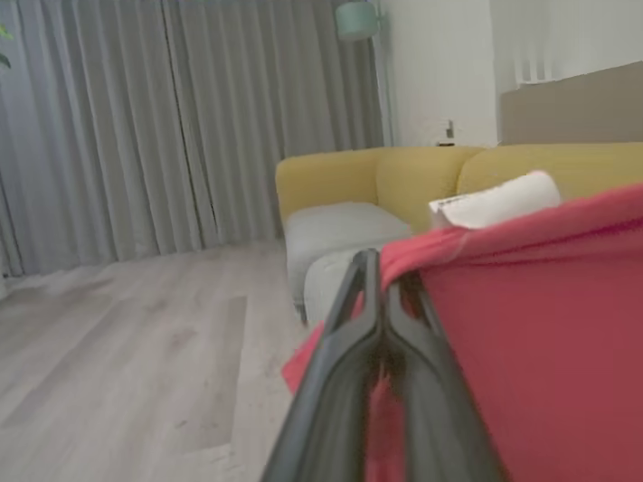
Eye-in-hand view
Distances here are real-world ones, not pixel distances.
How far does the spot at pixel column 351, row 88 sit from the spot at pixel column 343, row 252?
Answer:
About 2.44m.
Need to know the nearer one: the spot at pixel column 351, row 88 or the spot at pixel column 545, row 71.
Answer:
That would be the spot at pixel column 545, row 71.
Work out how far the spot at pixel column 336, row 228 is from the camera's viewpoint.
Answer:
It's 2.11m away.
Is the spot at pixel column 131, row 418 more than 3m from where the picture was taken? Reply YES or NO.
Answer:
NO
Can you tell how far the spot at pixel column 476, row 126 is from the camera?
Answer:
Maybe 2.03m.
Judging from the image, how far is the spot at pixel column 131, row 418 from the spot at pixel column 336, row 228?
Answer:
Approximately 1.12m.
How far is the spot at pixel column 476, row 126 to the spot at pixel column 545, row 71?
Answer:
They're about 0.38m apart.
